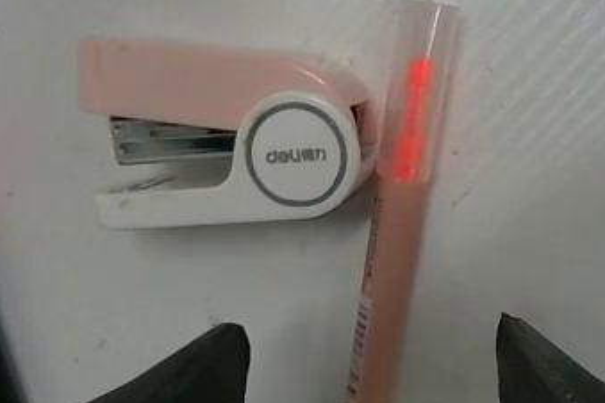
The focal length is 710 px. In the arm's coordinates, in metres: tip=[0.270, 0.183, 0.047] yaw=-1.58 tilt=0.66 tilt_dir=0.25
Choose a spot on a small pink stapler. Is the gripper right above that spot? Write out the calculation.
Small pink stapler: pixel (268, 138)
Spot straight below the gripper: (391, 305)
Gap right in the picture: about -0.019 m
Gap up in the picture: about 0.042 m
Picture right, in the arm's axes = (cos(yaw), sin(yaw)) = (cos(-1.58), sin(-1.58)) = (-0.009, -1.000)
Picture up, in the arm's axes = (-sin(yaw), cos(yaw)) = (1.000, -0.009)
Move = gap right * picture right + gap up * picture up = -0.019 * (-0.009, -1.000) + 0.042 * (1.000, -0.009) = (0.042, 0.019) m
Goal = tip + move = (0.270, 0.183) + (0.042, 0.019) = (0.312, 0.202) m
Length of the move = sqrt(0.042^2 + 0.019^2) = 0.046 m
Lined up (within 0.02 m)? 0.046 >= 0.02, so no
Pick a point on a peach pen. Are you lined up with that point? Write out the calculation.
Peach pen: pixel (425, 27)
Spot straight below the gripper: (391, 305)
Gap right in the picture: about 0.008 m
Gap up in the picture: about 0.064 m
Picture right, in the arm's axes = (cos(yaw), sin(yaw)) = (cos(-1.58), sin(-1.58)) = (-0.009, -1.000)
Picture up, in the arm's axes = (-sin(yaw), cos(yaw)) = (1.000, -0.009)
Move = gap right * picture right + gap up * picture up = 0.008 * (-0.009, -1.000) + 0.064 * (1.000, -0.009) = (0.064, -0.009) m
Goal = tip + move = (0.270, 0.183) + (0.064, -0.009) = (0.334, 0.174) m
Length of the move = sqrt(0.064^2 + (-0.009)^2) = 0.065 m
Lined up (within 0.02 m)? 0.065 >= 0.02, so no
